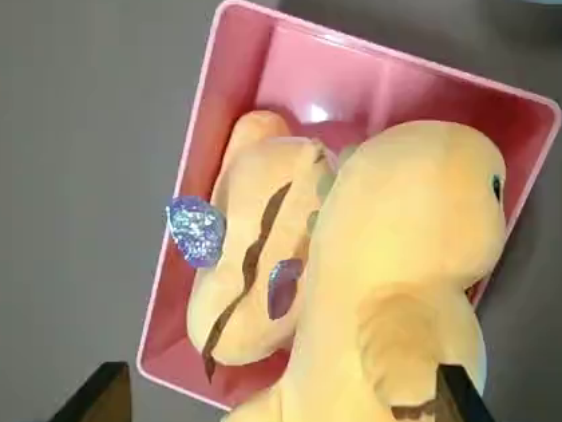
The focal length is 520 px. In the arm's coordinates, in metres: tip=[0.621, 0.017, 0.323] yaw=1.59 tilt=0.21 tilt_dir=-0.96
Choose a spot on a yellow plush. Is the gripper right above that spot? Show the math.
Yellow plush: pixel (411, 219)
Spot straight below the gripper: (352, 222)
Offset right in the image ≈ 0.035 m
Offset up in the image ≈ 0.005 m
Image right, in the arm's axes = (cos(yaw), sin(yaw)) = (cos(1.59), sin(1.59)) = (-0.019, 1.000)
Image up, in the arm's axes = (-sin(yaw), cos(yaw)) = (-1.000, -0.019)
Move = offset right × image right + offset up × image up = 0.035 × (-0.019, 1.000) + 0.005 × (-1.000, -0.019) = (-0.006, 0.035) m
New position = tip + move = (0.621, 0.017) + (-0.006, 0.035) = (0.615, 0.052) m
Length of the move = √((-0.006)² + 0.035²) = 0.036 m
Lined up (within 0.02 m)? 0.036 ≥ 0.02, so no
